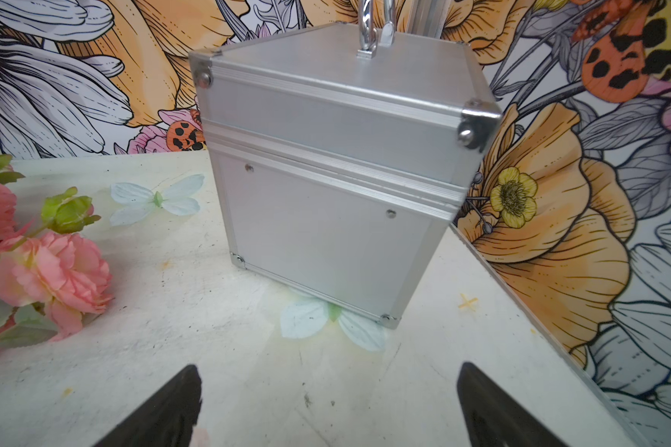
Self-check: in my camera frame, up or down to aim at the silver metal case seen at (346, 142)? For the fingers to point right at the silver metal case seen at (346, 142), the wrist-cam view says move up.
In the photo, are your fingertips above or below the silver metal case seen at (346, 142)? The fingertips appear below the silver metal case seen at (346, 142) in the photo.
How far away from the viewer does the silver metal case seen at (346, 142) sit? The z-distance from the camera to the silver metal case seen at (346, 142) is 133 millimeters.
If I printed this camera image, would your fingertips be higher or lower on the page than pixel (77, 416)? The fingertips are higher in the camera image.
